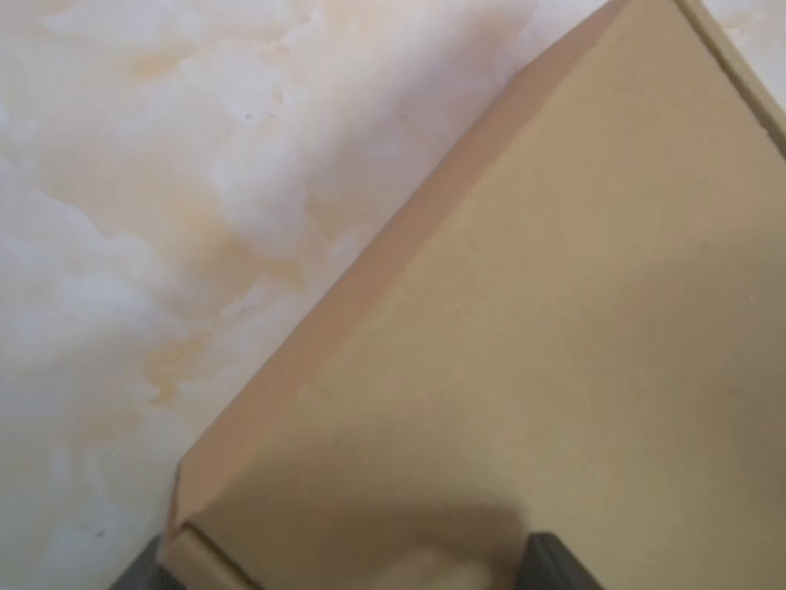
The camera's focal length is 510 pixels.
How far does the cardboard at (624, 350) lie from the point of view of this shot (centimeters)?
Answer: 10.2 centimeters.
In the hand cam, gripper up or down to aim squarely at the cardboard?
Answer: Up.
Tell me whether the cardboard is left or right of the end effector.
Answer: Right.
